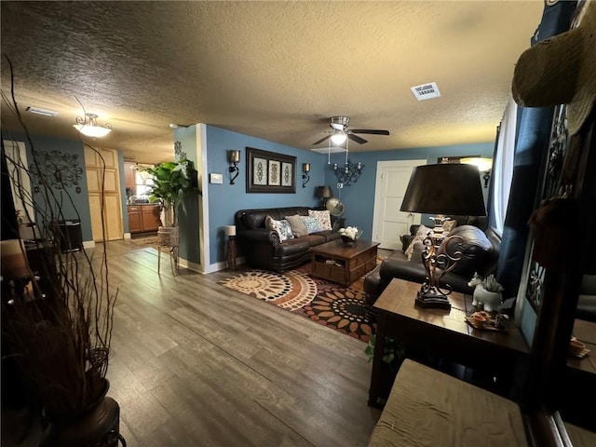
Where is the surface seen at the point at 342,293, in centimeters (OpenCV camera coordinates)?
(56, 89, 306)

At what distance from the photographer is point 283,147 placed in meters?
5.04

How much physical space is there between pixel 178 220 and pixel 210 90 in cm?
248

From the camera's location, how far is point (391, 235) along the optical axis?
18.2 ft

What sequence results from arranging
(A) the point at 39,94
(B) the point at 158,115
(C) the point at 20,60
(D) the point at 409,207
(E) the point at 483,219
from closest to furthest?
(D) the point at 409,207 < (C) the point at 20,60 < (A) the point at 39,94 < (B) the point at 158,115 < (E) the point at 483,219

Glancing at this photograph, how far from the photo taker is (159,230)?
12.1 feet

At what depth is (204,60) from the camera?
175cm

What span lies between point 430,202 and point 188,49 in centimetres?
180

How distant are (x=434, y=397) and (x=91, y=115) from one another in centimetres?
423

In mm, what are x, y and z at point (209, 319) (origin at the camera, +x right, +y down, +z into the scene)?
(-877, 961, 2410)

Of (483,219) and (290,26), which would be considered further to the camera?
(483,219)

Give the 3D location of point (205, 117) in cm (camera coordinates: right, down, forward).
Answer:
(-121, -138, 315)

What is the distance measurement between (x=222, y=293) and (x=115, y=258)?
2719mm

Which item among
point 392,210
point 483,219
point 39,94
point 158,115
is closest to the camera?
point 39,94

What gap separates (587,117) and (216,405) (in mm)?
2077

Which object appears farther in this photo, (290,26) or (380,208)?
(380,208)

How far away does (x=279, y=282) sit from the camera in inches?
134

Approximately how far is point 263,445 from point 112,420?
0.73m

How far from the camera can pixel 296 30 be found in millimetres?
1422

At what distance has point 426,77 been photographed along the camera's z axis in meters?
1.96

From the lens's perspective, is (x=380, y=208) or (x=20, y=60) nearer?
(x=20, y=60)

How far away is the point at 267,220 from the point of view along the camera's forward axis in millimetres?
4055

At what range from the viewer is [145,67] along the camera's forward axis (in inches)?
73.1
